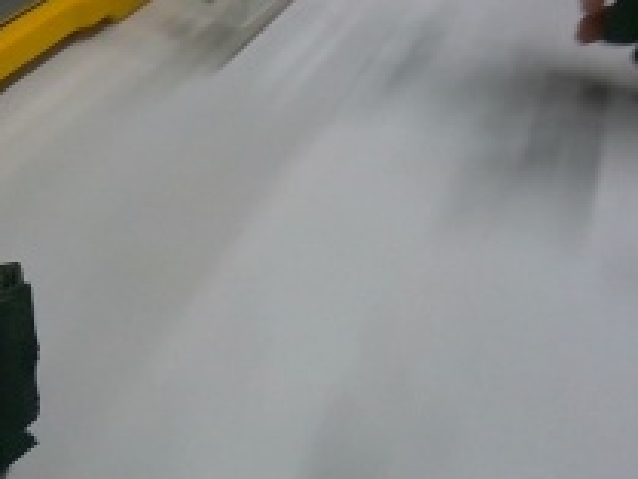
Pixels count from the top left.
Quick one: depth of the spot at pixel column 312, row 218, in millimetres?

Approx. 287 millimetres.

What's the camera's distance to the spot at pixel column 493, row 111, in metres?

Approx. 0.373 metres.

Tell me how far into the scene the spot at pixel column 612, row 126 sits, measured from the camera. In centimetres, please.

Approx. 38.2 centimetres.

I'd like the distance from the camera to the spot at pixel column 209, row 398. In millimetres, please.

Approx. 216 millimetres.

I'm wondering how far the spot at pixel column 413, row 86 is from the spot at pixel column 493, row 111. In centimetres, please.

Approx. 4.6 centimetres.

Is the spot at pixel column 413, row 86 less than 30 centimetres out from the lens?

Nope.

